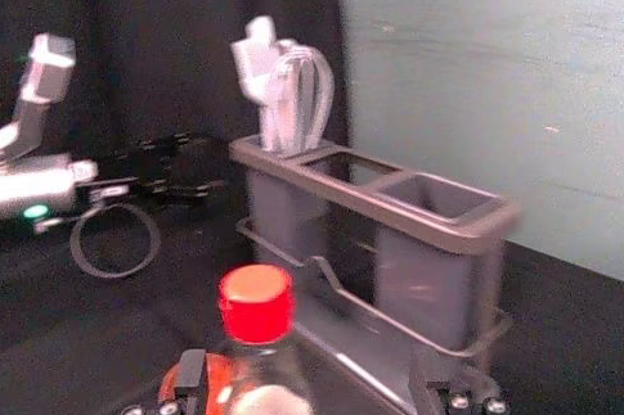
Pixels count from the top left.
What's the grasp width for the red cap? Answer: 0.032 m
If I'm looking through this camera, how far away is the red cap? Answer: 0.212 m
